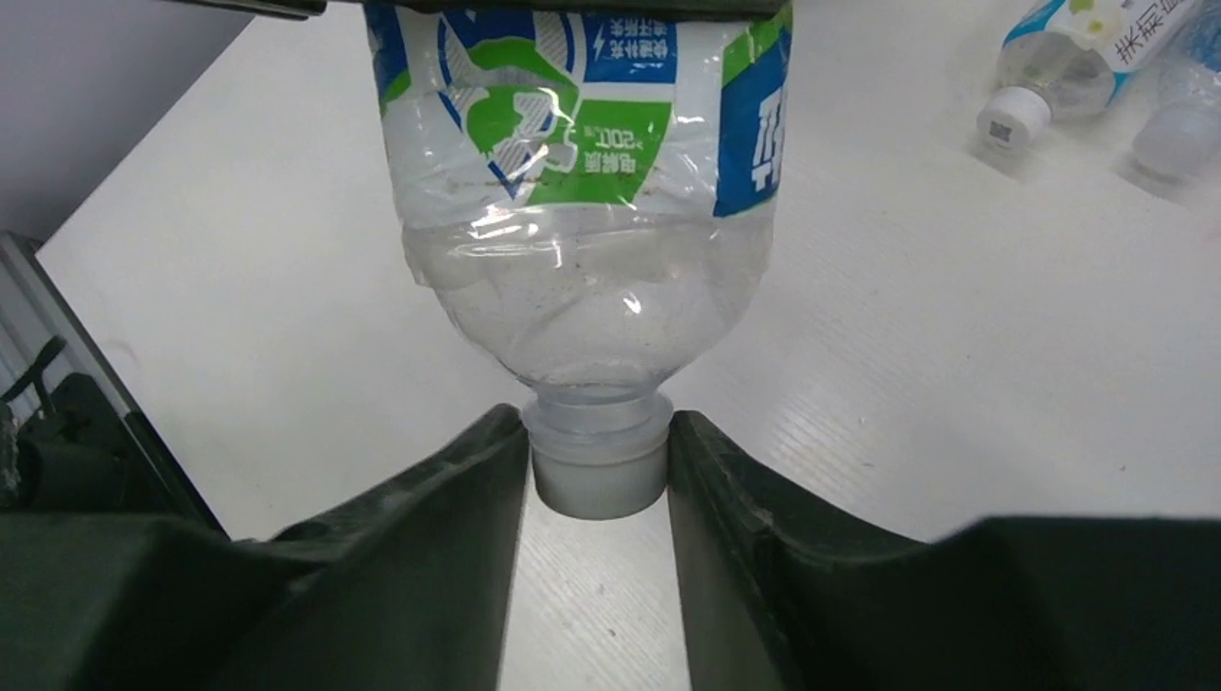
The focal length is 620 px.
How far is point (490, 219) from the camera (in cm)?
9.9
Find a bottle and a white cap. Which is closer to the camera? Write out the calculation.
Bottle: pixel (582, 157), depth: about 9.7 cm
White cap: pixel (1015, 115), depth: about 31.3 cm
Depths: 9.7 < 31.3
Closer to the camera: bottle
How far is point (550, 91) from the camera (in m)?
0.095
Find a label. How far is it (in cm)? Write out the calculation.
Position in the image: (553, 107)
Opposite edges: (384, 114), (782, 119)
Size in the image = sqrt((782 - 384)^2 + (119 - 114)^2) = 398 px
Actual size: about 6.7 cm
Depth = focal length * actual size / size in the image = 620 * 6.7 / 398 = 10.4 cm
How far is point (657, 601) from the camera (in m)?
0.337
